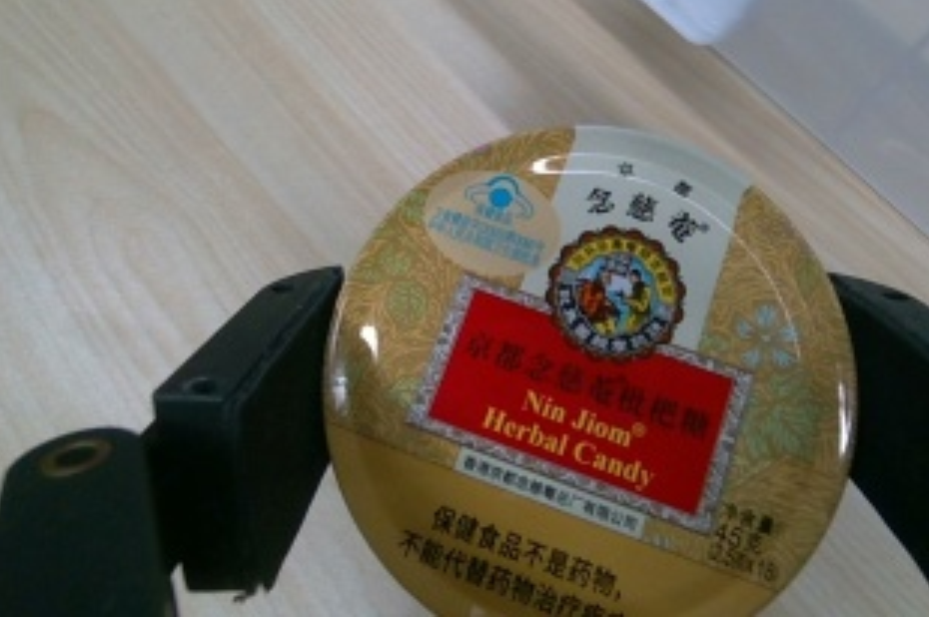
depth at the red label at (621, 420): 3 inches
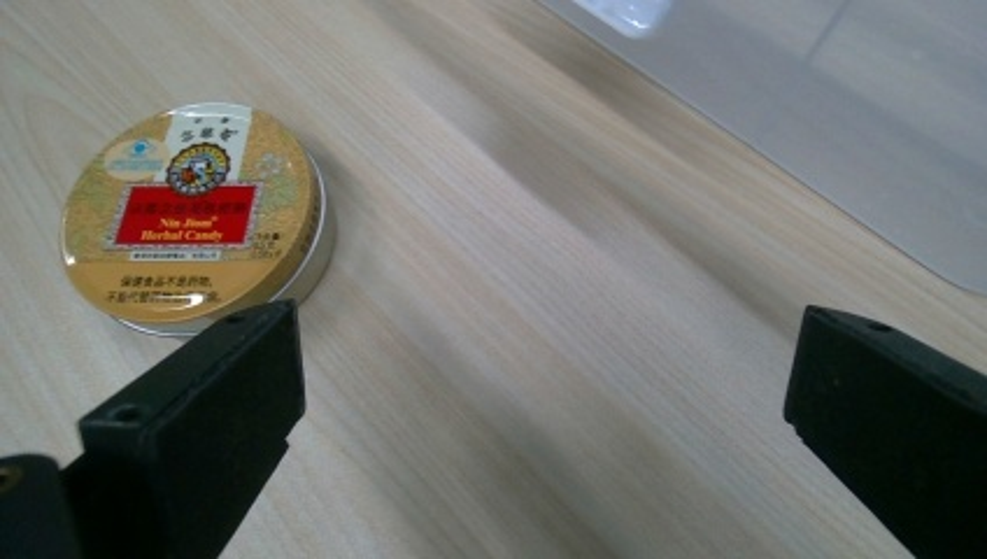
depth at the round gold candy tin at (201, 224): 5 inches
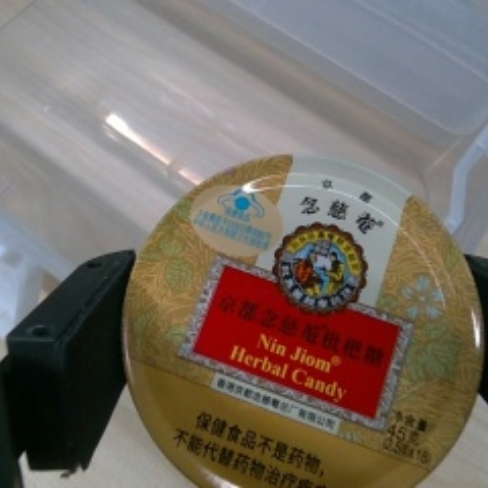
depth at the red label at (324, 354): 3 inches
